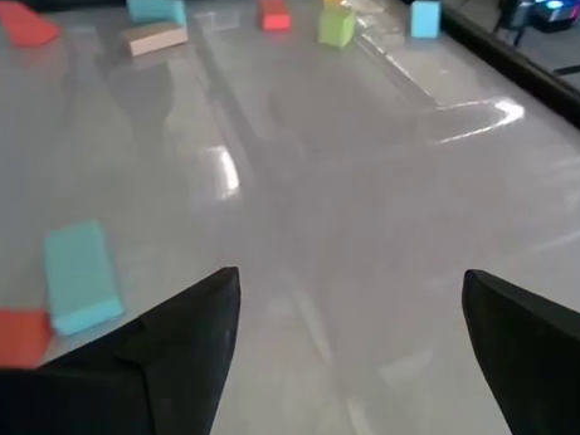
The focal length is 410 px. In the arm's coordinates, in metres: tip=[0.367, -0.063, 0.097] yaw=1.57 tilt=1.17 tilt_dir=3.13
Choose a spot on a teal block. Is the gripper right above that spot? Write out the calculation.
Teal block: pixel (83, 296)
Going straight down, the gripper lands at: (330, 430)
Error right in the picture ≈ -0.123 m
Error up in the picture ≈ 0.055 m
Picture right, in the arm's axes = (cos(yaw), sin(yaw)) = (cos(1.57), sin(1.57)) = (0.001, 1.000)
Picture up, in the arm's axes = (-sin(yaw), cos(yaw)) = (-1.000, 0.001)
Move = error right · picture right + error up · picture up = -0.123 · (0.001, 1.000) + 0.055 · (-1.000, 0.001) = (-0.055, -0.123) m
Goal = tip + move = (0.367, -0.063) + (-0.055, -0.123) = (0.312, -0.186) m
Length of the move = √((-0.055)² + (-0.123)²) = 0.135 m
Lined up (within 0.02 m)? 0.135 ≥ 0.02, so no
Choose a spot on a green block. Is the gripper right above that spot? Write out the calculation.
Green block: pixel (339, 20)
Going straight down, the gripper lands at: (330, 430)
Error right in the picture ≈ 0.019 m
Error up in the picture ≈ 0.388 m
Picture right, in the arm's axes = (cos(yaw), sin(yaw)) = (cos(1.57), sin(1.57)) = (0.001, 1.000)
Picture up, in the arm's axes = (-sin(yaw), cos(yaw)) = (-1.000, 0.001)
Move = error right · picture right + error up · picture up = 0.019 · (0.001, 1.000) + 0.388 · (-1.000, 0.001) = (-0.388, 0.019) m
Goal = tip + move = (0.367, -0.063) + (-0.388, 0.019) = (-0.021, -0.044) m
Length of the move = √((-0.388)² + 0.019²) = 0.388 m
Lined up (within 0.02 m)? 0.388 ≥ 0.02, so no
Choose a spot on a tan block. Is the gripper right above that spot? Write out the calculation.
Tan block: pixel (156, 35)
Going straight down, the gripper lands at: (330, 430)
Error right in the picture ≈ -0.166 m
Error up in the picture ≈ 0.360 m
Picture right, in the arm's axes = (cos(yaw), sin(yaw)) = (cos(1.57), sin(1.57)) = (0.001, 1.000)
Picture up, in the arm's axes = (-sin(yaw), cos(yaw)) = (-1.000, 0.001)
Move = error right · picture right + error up · picture up = -0.166 · (0.001, 1.000) + 0.360 · (-1.000, 0.001) = (-0.360, -0.166) m
Goal = tip + move = (0.367, -0.063) + (-0.360, -0.166) = (0.007, -0.229) m
Length of the move = √((-0.360)² + (-0.166)²) = 0.396 m
Lined up (within 0.02 m)? 0.396 ≥ 0.02, so no
